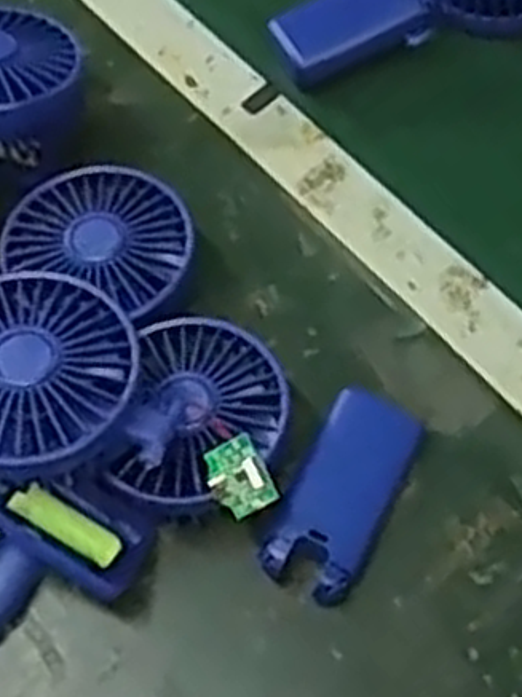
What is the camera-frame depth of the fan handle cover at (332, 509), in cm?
51.8
